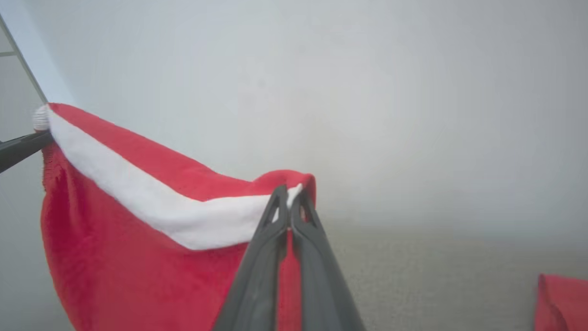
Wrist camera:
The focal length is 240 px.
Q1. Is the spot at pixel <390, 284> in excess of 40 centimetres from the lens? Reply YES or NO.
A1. NO

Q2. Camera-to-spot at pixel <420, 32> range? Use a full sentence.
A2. The camera is separated from the spot at pixel <420, 32> by 37.4 centimetres.

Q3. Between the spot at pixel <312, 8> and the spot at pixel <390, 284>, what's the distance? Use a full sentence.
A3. The straight-line distance between the spot at pixel <312, 8> and the spot at pixel <390, 284> is 46.6 centimetres.

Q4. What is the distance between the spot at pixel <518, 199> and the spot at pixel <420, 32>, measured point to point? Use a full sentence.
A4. Measured point to point, the spot at pixel <518, 199> and the spot at pixel <420, 32> are 32.2 centimetres apart.

